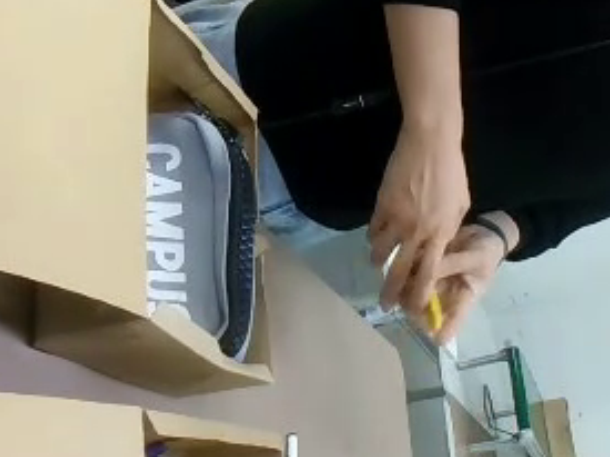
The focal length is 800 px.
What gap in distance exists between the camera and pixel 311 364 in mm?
910

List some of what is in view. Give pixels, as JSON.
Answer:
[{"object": "yellow utility knife", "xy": [433, 309]}]

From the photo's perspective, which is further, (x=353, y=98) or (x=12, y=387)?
(x=353, y=98)

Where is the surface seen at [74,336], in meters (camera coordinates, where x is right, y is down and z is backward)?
(-0.139, 0.062, -0.465)

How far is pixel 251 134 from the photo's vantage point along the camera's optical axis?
693 millimetres

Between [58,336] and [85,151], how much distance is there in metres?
0.12

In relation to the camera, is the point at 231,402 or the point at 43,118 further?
the point at 231,402

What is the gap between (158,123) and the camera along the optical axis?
0.61 m

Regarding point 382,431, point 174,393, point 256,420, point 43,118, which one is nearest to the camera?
point 43,118

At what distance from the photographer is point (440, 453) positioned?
211.6cm

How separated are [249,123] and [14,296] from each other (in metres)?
0.28

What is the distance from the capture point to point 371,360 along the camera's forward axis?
1.14m

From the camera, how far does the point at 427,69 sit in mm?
688

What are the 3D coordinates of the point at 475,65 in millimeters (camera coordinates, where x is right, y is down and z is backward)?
(167, -164, -778)

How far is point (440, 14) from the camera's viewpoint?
2.285 feet

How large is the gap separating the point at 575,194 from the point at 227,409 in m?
0.46

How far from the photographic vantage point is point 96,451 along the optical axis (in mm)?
381

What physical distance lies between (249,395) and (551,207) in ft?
1.40
